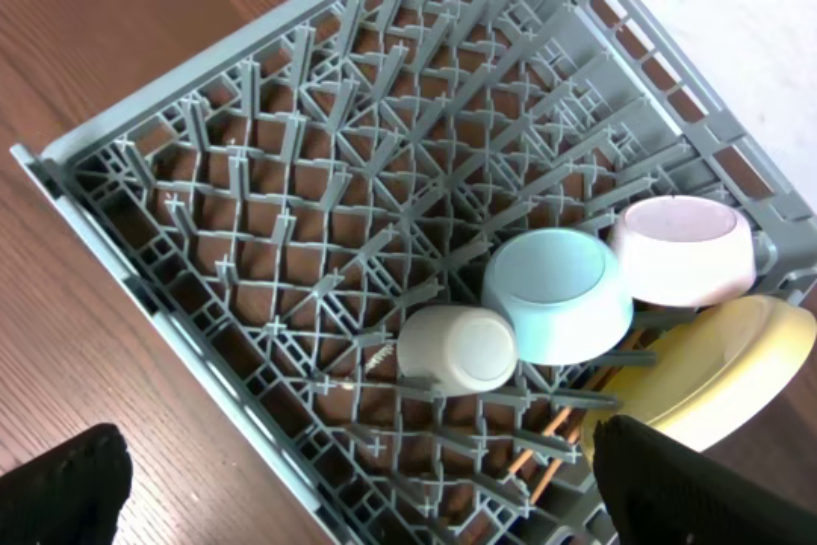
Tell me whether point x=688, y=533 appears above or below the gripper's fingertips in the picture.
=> In the picture, point x=688, y=533 is below the gripper's fingertips.
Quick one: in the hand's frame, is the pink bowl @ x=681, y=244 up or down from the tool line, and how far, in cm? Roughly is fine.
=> Shift 8cm down.
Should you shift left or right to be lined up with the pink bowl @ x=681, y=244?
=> Right, no doubt.
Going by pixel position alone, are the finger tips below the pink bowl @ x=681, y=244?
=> Yes.
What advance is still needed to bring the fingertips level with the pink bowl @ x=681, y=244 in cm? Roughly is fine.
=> 29cm.
